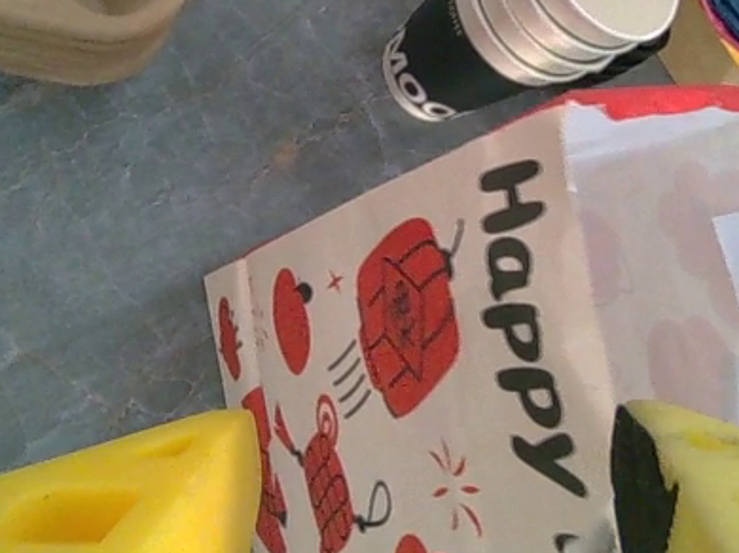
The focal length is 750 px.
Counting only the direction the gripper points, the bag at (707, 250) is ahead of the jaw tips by 132 millimeters.
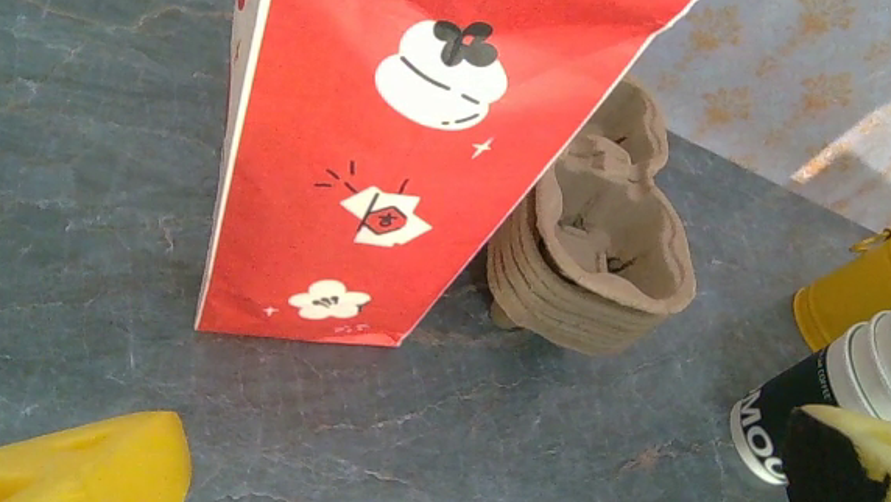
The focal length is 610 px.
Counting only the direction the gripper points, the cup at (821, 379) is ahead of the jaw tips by 225 millimeters.
